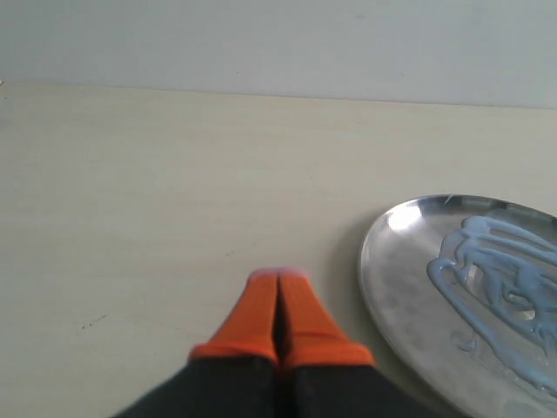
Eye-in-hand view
Nearer to camera: point (435, 43), or point (48, 319)?
(1) point (48, 319)
(2) point (435, 43)
-> 1
Point (512, 146) closer than point (146, 313)?
(1) Yes
(2) No
-> 2
If you measured from the camera, would point (286, 335) or point (183, 237) be closer?
(1) point (183, 237)
(2) point (286, 335)
-> 2
